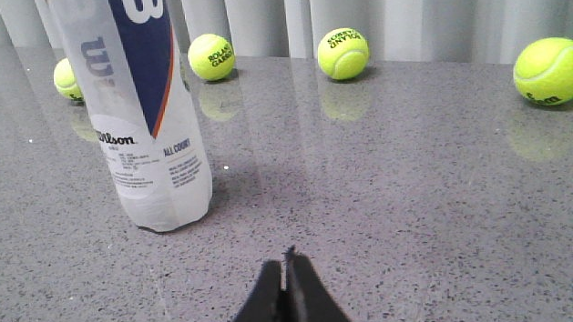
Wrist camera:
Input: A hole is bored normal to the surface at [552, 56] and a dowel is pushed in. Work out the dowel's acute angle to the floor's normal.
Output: 43°
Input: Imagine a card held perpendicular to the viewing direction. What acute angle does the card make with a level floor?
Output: 61°
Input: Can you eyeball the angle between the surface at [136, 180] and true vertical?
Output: 3°
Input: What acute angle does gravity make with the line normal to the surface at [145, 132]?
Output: 86°
